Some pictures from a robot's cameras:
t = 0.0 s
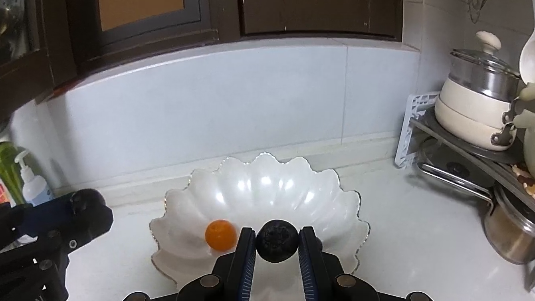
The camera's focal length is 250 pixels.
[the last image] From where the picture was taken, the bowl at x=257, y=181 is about 16.4 in away.
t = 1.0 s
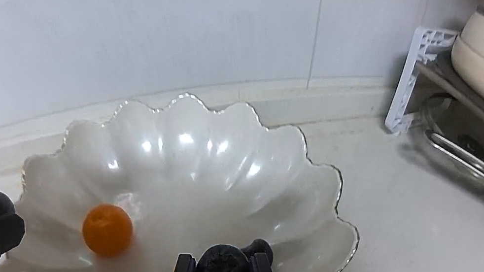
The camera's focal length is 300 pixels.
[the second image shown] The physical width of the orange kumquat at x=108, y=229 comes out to 1.8 in.
